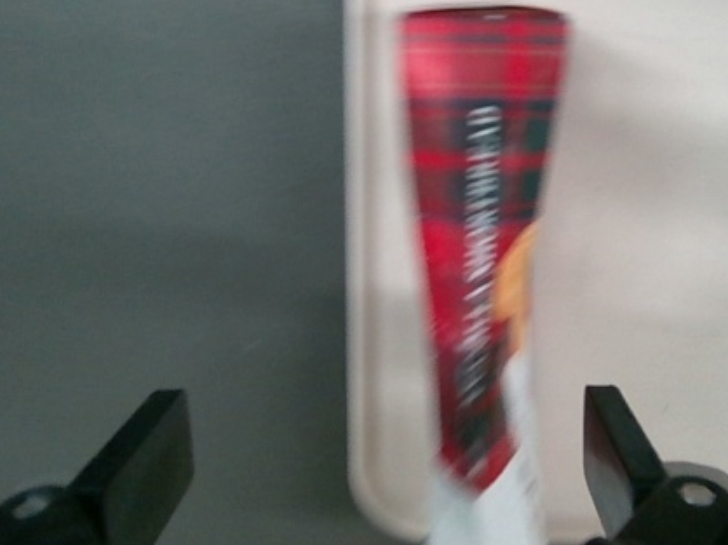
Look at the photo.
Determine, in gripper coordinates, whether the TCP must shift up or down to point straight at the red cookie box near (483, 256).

up

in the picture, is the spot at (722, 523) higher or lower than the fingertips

lower

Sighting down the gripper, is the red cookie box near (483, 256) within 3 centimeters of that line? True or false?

false

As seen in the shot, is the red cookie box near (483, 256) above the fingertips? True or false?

true

